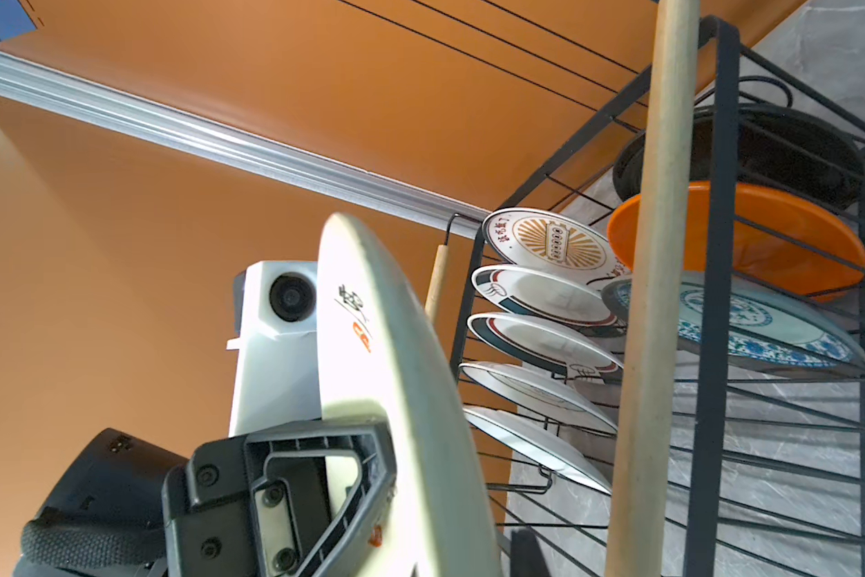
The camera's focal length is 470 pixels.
<question>From which side should air be blown at the dish rack seen at [809, 557] to move it away from the photo's middle, right or left?</question>
<answer>left</answer>
<question>Would the part of the orange plate seen at [791, 215] be in the half of this photo touching the neighbouring image if the neighbour went on the left?</question>
<answer>no</answer>
<question>Which way should a virtual pan shift the view, right or left, so that the orange plate seen at [791, 215] drifts toward the centre?</question>
<answer>right</answer>
